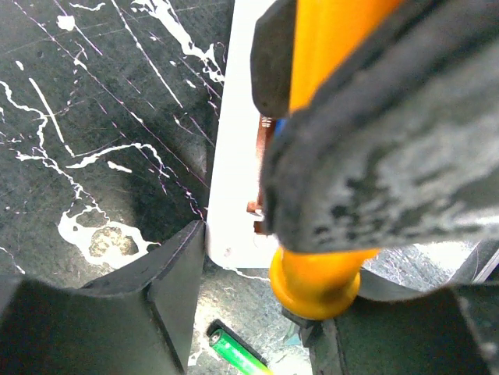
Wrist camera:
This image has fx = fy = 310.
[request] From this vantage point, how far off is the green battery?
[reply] Around 0.159 meters.
